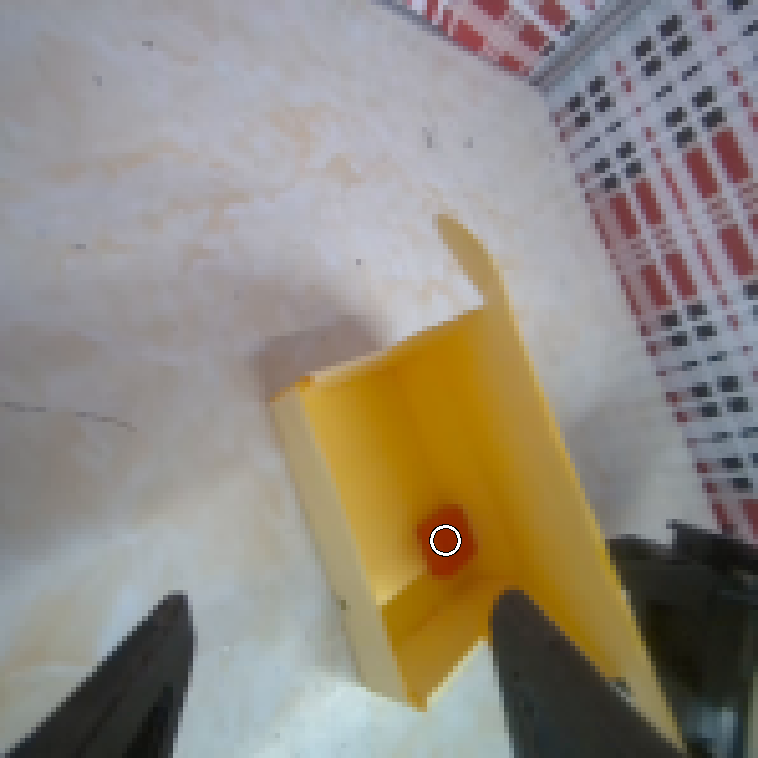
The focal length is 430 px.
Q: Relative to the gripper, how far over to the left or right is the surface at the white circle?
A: 2.6 in to the right
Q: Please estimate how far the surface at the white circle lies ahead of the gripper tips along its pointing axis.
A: approximately 5.2 in
